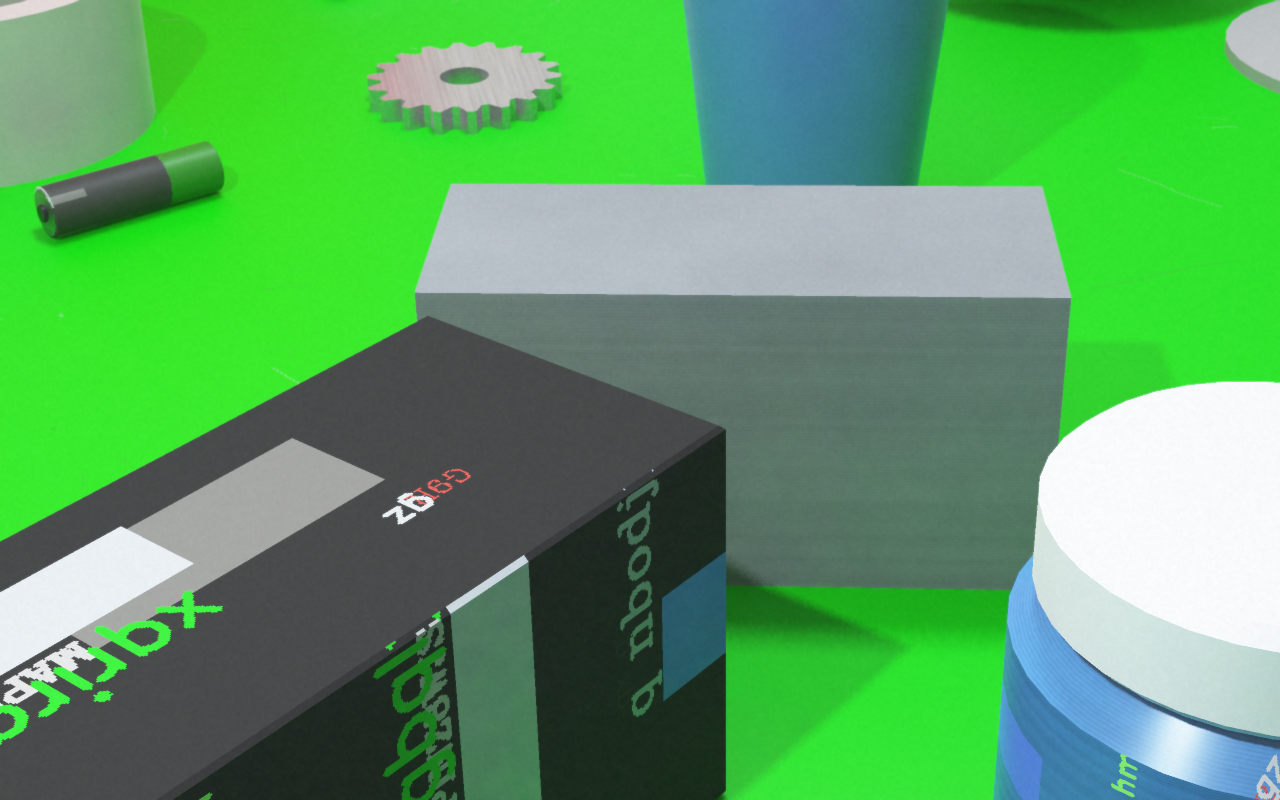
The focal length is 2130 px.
What's the camera-distance offset of the battery @ (128, 189) beyond the spot at pixel (875, 244) (centimetres)?
approximately 16.6 centimetres
Tell me how far into the scene the block @ (801, 351) sits, measured from the camera. In centimetres, please.
approximately 39.6 centimetres
The gear @ (464, 88) — depth (centimetres)?
approximately 64.4 centimetres
Which of the spot at pixel (438, 694) and the spot at pixel (958, 214) is the camera farther from?
the spot at pixel (958, 214)
depth from camera for the spot at pixel (592, 77)
In centimetres, please.
approximately 67.0 centimetres
